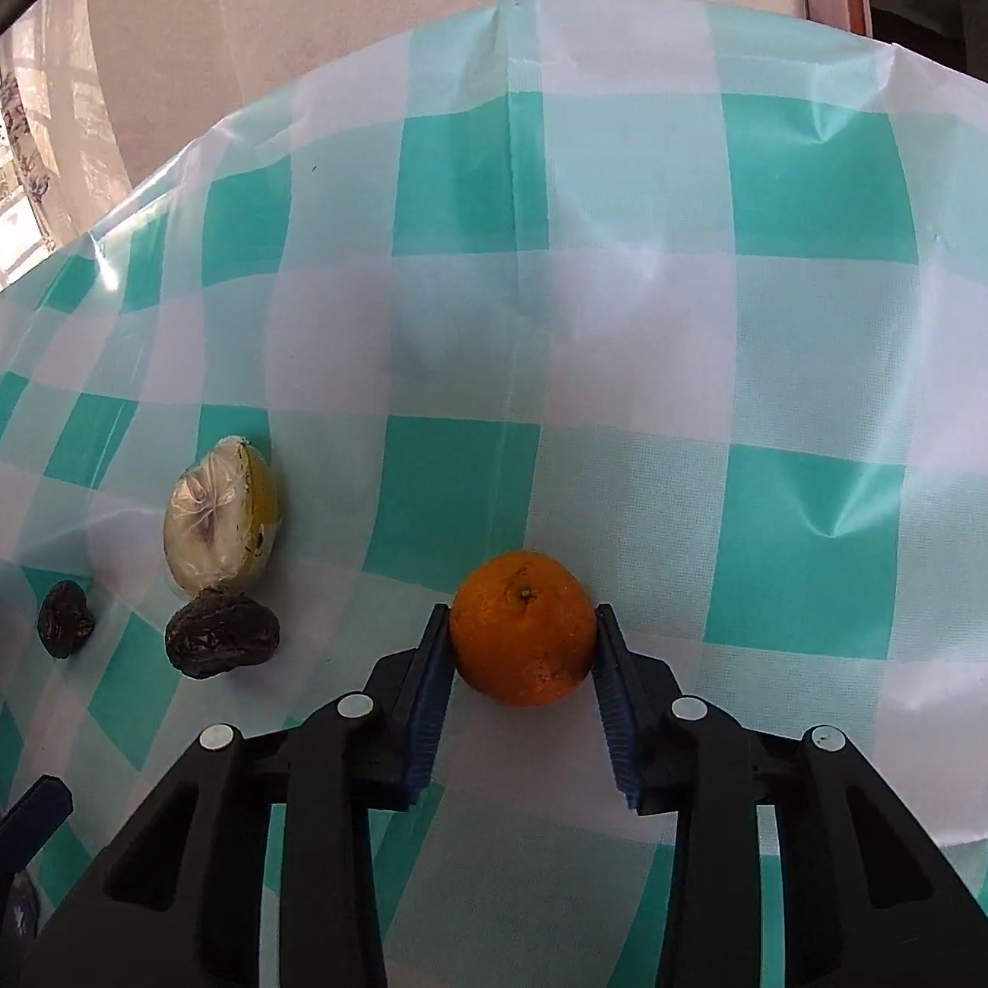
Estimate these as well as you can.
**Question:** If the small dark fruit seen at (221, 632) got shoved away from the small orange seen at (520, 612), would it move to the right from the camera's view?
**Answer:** No

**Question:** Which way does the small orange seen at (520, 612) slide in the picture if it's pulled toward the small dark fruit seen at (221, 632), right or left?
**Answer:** Left

